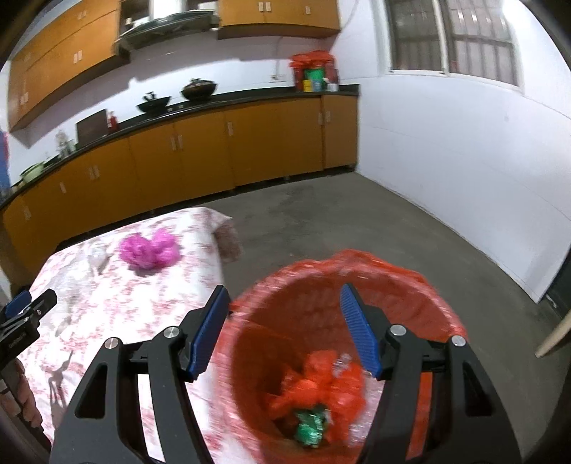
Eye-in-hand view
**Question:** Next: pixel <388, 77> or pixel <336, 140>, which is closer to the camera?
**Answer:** pixel <388, 77>

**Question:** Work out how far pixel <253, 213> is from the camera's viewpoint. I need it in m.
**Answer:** 1.49 m

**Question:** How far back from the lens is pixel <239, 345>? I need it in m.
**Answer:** 0.21 m

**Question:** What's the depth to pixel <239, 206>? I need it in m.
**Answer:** 1.60 m

